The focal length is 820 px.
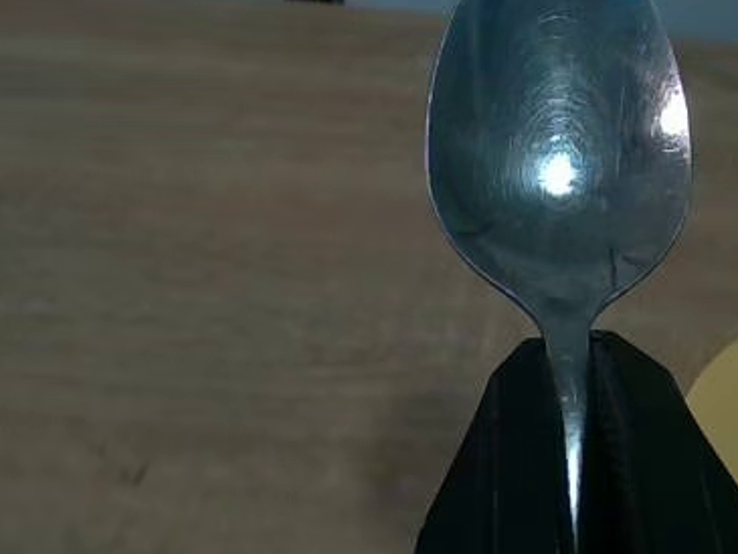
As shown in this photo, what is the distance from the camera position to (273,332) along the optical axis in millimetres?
270

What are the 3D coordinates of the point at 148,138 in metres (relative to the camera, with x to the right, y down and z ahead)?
(-0.094, -0.060, 0.368)

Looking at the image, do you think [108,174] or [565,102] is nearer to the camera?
[565,102]

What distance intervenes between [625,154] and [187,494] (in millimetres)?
154

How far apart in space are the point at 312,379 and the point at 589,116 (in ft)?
0.505

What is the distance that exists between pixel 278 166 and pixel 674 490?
0.961 feet

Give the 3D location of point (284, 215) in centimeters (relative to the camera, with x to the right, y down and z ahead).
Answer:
(-3.2, -2.4, 32.2)

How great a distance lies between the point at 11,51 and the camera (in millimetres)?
437

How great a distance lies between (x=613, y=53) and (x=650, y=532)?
0.254 feet

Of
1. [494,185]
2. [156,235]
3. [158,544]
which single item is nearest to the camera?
[494,185]

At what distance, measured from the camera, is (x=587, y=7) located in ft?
0.398

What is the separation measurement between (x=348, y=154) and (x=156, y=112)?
0.096 meters

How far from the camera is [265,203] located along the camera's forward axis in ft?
1.078

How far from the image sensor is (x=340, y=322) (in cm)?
27.3

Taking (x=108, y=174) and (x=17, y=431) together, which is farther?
(x=108, y=174)

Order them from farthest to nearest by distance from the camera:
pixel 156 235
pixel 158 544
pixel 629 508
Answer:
pixel 156 235
pixel 158 544
pixel 629 508

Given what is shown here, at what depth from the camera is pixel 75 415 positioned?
0.803ft

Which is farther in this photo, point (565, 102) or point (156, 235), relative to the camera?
point (156, 235)

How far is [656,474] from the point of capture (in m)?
0.074

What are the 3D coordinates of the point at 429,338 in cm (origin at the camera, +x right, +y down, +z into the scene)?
(2.0, 2.0, 26.6)

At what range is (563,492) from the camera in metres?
0.074

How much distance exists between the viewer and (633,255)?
0.113 m

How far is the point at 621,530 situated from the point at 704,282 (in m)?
0.238
